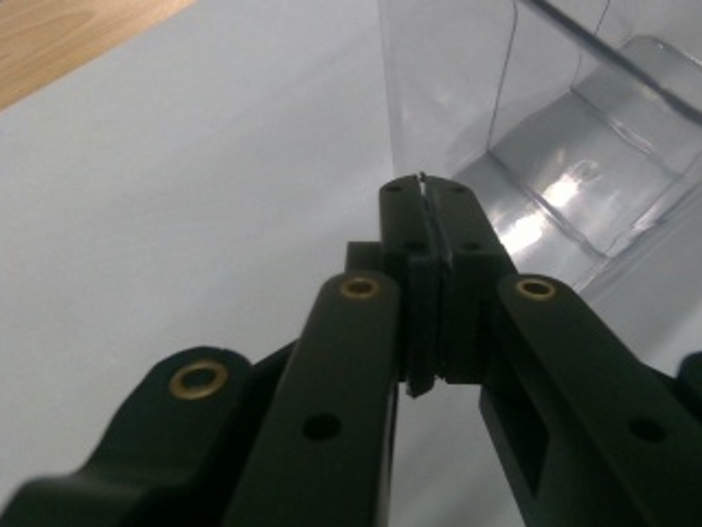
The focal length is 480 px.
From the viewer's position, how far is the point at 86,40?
0.776 ft

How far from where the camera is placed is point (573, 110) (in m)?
0.165

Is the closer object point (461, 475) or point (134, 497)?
point (134, 497)

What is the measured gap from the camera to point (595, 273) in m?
0.139

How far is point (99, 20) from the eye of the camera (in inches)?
9.49

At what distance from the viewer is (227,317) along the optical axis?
0.150m

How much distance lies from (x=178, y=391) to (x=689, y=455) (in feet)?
0.200

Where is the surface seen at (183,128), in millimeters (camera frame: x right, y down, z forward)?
(-62, -50, 183)

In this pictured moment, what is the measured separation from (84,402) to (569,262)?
151 mm

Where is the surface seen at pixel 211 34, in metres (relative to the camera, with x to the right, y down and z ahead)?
(-0.057, -0.095, 0.201)

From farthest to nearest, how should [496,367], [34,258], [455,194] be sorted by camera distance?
[34,258] → [455,194] → [496,367]

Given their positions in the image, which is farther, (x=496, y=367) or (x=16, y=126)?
(x=16, y=126)

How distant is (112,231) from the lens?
169 millimetres

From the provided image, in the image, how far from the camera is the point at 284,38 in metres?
0.195

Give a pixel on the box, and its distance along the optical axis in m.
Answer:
[602,141], 0.158 m

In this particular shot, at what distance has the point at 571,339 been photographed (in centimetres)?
6.7

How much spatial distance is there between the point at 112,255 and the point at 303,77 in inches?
3.71

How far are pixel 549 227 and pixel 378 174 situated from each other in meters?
0.060
